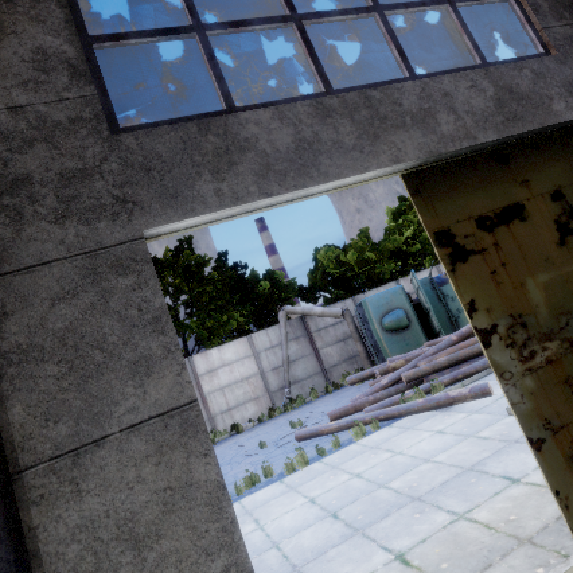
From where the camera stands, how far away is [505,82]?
5.07 m

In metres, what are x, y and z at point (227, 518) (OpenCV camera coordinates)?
(-0.42, 1.60, 3.12)

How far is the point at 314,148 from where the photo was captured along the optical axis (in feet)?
13.3

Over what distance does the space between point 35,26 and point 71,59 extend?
0.45 metres

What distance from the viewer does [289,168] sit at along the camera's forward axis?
12.9 ft

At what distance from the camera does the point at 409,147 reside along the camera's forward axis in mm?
4407

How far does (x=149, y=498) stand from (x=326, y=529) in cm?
466

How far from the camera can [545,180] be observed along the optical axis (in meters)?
5.16

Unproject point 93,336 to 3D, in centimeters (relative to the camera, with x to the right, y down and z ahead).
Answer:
(-142, 36, 311)

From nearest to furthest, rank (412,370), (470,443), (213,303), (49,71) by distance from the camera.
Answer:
(49,71), (470,443), (412,370), (213,303)

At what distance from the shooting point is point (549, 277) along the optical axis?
4803mm

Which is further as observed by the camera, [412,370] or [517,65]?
[412,370]

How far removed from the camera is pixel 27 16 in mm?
3514

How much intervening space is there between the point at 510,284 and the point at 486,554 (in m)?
2.85

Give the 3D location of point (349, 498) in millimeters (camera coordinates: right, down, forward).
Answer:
(1027, 3538, 7639)

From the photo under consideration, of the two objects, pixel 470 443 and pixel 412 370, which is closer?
pixel 470 443

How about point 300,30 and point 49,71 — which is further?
point 300,30

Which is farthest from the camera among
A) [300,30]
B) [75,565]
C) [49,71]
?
[300,30]

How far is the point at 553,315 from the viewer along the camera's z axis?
185 inches

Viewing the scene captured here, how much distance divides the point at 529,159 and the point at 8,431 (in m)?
5.81

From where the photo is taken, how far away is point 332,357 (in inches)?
850

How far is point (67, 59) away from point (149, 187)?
1.39 metres

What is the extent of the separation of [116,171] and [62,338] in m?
1.40
